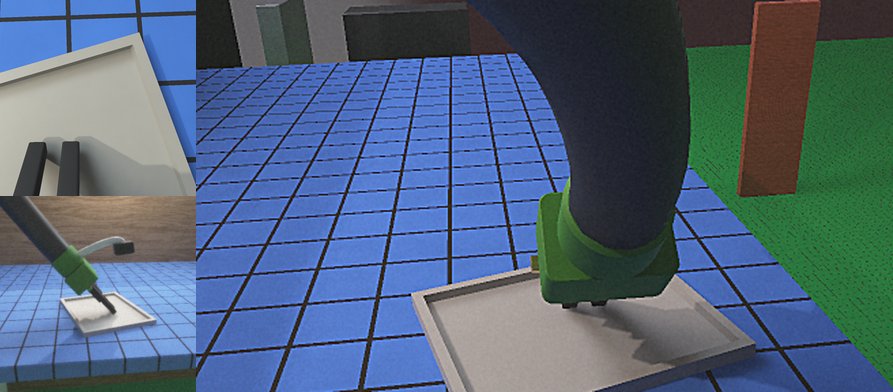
In the actual world, the tray at (54,111) is how far from the spot at (130,29)?
Options: 19.0 cm | 4.1 cm | 40.9 cm | 8.8 cm
8.8 cm
If I'm looking through this camera, how far away is the tray at (54,111)?
Options: 13.6 cm | 26.7 cm | 52.4 cm | 102.7 cm
13.6 cm
Estimate the camera's range to the spot at (130,29).
Options: 27.7 cm | 15.3 cm | 50.4 cm | 91.5 cm
15.3 cm
